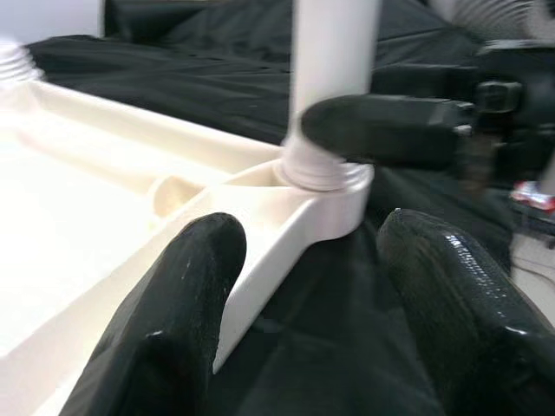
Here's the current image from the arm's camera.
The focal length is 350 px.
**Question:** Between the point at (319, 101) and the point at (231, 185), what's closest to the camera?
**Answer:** The point at (319, 101).

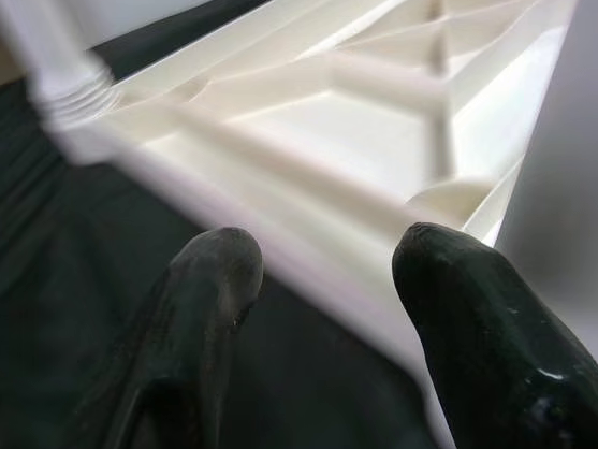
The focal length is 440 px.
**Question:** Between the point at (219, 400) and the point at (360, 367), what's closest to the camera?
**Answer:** The point at (219, 400).

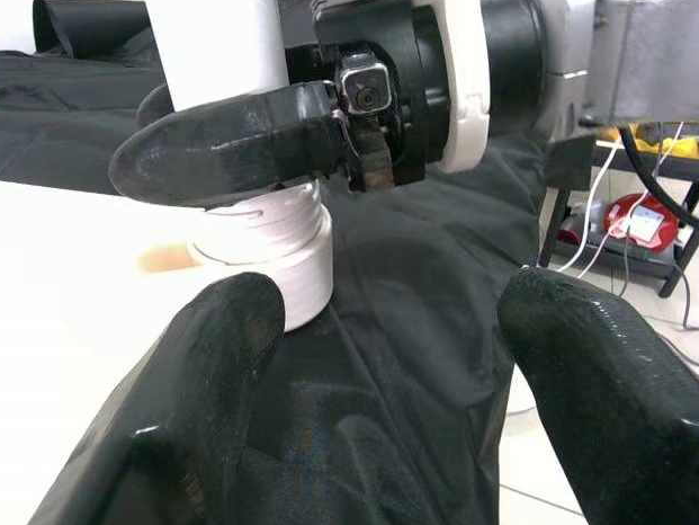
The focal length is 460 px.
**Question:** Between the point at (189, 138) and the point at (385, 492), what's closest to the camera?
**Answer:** The point at (189, 138).

